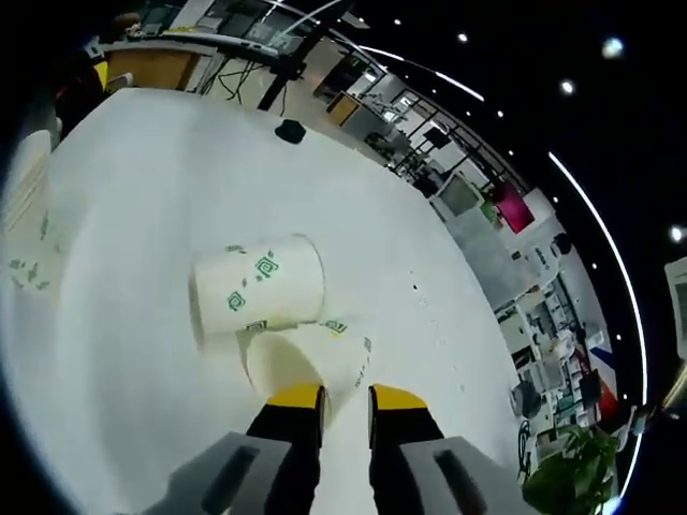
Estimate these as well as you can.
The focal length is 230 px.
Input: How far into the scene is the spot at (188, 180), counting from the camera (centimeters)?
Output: about 19 centimeters
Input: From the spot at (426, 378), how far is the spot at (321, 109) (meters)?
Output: about 5.68 meters
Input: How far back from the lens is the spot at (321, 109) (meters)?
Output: about 4.21 meters
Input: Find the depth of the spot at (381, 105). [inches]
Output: about 151 inches
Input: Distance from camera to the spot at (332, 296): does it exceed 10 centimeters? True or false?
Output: true
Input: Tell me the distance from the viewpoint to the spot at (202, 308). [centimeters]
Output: about 11 centimeters
